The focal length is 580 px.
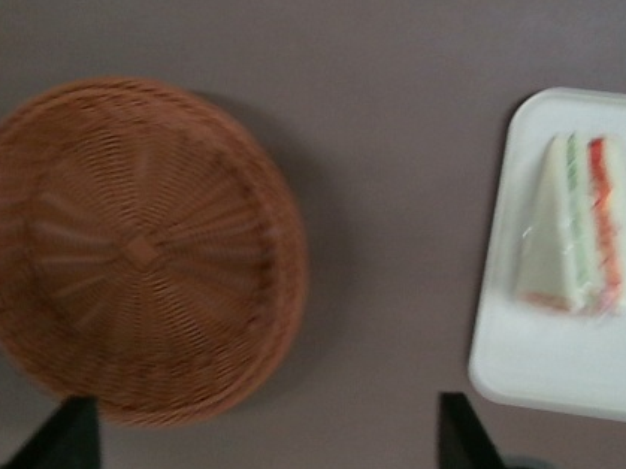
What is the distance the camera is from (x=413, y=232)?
1.573 ft

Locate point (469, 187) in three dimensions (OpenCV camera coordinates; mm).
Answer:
(127, -38, 463)

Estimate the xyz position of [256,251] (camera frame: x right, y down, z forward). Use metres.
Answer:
(-0.047, 0.014, 0.490)

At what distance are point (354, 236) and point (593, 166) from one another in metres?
0.20

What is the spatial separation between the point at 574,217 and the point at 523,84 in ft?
0.37

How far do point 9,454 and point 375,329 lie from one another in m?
0.39

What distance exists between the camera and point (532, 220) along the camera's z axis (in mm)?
461

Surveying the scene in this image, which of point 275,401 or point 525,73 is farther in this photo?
point 275,401

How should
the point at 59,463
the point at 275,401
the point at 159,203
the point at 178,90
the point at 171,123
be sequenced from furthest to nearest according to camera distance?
the point at 275,401
the point at 159,203
the point at 171,123
the point at 178,90
the point at 59,463

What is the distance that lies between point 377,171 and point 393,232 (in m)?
0.05

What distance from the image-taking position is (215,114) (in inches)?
17.09

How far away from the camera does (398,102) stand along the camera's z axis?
456 millimetres

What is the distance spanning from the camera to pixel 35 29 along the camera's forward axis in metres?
0.49

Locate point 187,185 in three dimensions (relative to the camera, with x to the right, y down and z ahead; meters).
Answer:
(-0.104, -0.041, 0.487)

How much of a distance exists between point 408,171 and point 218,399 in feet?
0.80

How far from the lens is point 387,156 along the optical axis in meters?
0.47

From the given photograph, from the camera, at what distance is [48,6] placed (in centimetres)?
48.2

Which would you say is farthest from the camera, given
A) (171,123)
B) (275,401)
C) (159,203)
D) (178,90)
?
(275,401)

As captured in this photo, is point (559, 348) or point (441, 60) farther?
point (559, 348)

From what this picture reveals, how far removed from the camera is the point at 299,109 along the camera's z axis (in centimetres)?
47.0

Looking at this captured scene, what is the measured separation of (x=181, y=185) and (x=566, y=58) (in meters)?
0.32

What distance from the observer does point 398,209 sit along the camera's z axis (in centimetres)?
47.7

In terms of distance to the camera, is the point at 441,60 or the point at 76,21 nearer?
the point at 441,60
